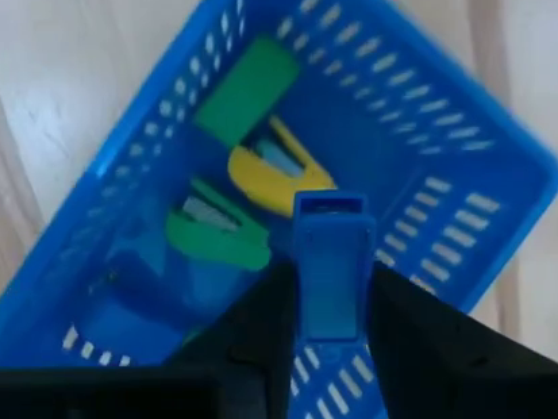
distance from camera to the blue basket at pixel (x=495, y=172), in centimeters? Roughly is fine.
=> 14 centimeters
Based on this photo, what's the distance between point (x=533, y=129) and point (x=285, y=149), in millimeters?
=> 113 millimeters
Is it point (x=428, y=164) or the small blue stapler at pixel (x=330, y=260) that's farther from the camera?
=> Point (x=428, y=164)
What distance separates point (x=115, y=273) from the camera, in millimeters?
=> 165 millimeters
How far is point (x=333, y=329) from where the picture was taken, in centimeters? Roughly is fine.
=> 10 centimeters
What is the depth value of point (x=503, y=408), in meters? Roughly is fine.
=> 0.05 meters
